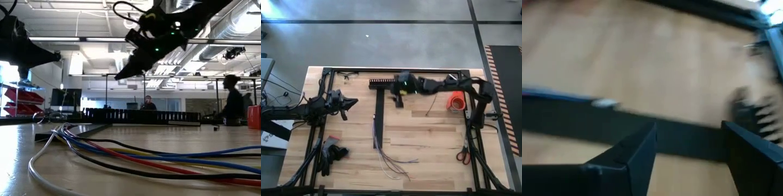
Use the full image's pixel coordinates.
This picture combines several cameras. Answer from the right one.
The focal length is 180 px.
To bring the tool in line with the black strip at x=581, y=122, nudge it left.
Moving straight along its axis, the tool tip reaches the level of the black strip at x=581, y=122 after 0.105 m.
